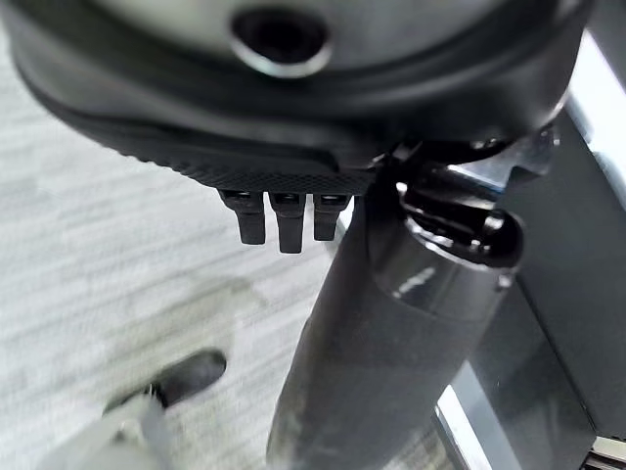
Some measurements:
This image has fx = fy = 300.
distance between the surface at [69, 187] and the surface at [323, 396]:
28 in
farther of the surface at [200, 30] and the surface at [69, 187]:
The surface at [69, 187]
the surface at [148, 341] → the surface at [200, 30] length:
25 in
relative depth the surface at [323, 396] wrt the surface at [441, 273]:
1 in
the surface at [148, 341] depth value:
22 in
